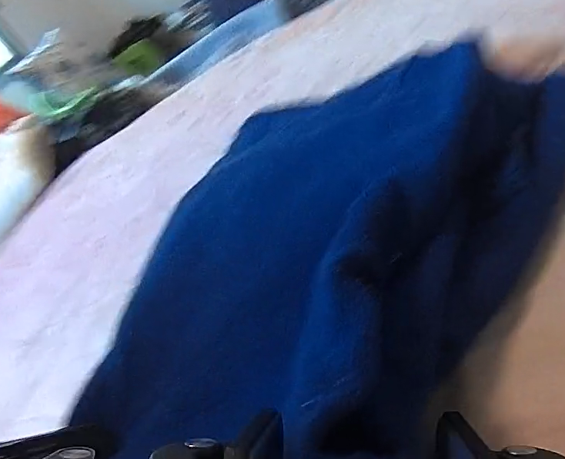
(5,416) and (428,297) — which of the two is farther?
(5,416)

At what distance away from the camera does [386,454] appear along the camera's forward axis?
0.130m

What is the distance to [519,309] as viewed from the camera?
167 millimetres

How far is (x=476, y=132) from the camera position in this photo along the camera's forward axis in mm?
214

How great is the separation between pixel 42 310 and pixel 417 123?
43.7 cm

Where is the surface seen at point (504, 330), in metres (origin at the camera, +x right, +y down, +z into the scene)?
(0.069, 0.031, 0.166)

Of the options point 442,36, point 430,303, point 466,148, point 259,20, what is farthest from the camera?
point 259,20

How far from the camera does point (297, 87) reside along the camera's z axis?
50.8 centimetres

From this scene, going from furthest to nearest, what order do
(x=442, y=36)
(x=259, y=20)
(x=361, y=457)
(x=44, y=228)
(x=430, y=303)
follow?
(x=259, y=20) → (x=44, y=228) → (x=442, y=36) → (x=430, y=303) → (x=361, y=457)

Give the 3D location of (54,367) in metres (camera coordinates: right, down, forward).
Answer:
(-0.180, 0.102, 0.410)

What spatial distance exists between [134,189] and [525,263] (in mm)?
498

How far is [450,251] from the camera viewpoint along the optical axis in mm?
188

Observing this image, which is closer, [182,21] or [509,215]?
[509,215]

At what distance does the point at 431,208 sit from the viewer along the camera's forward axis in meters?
0.194

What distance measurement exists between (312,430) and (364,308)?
0.120 feet

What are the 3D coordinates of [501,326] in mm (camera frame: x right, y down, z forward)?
(68, 30, 168)

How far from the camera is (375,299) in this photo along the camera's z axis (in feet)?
0.505

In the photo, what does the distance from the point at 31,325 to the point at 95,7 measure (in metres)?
2.975

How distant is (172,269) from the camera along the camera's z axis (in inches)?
11.17

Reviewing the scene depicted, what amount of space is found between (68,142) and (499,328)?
1143 millimetres

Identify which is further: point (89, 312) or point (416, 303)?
point (89, 312)

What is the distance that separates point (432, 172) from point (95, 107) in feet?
3.197

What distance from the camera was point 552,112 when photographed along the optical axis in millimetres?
220
